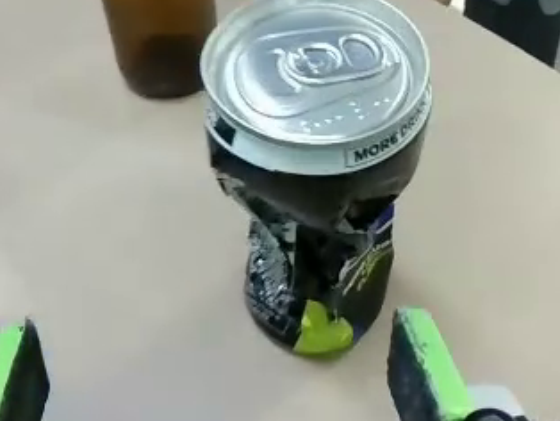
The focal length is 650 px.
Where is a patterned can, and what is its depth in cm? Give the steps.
Location: (316, 72)
Opposite edges: (218, 178), (415, 160)
Apparent span = √((415 − 218)² + (178 − 160)²) = 198 px
Physical span ≈ 4.8 cm
Depth = focal length × physical span ÷ apparent span = 650 × 4.8 ÷ 198 = 15.8 cm
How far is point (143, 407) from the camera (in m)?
0.230
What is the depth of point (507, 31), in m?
0.943
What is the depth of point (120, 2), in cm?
28.1
